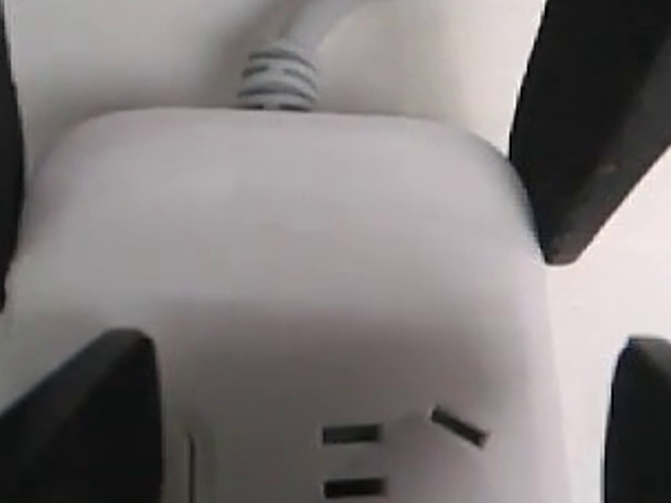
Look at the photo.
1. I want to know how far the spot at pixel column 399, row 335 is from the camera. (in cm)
14.1 cm.
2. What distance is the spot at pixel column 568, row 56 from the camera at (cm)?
13.8 cm.
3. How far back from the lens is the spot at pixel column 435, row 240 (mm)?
146 mm.
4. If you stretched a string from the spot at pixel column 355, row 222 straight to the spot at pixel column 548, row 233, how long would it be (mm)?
27 mm.
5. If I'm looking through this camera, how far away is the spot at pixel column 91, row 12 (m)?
0.177 m.
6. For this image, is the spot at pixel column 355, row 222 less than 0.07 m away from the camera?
No.
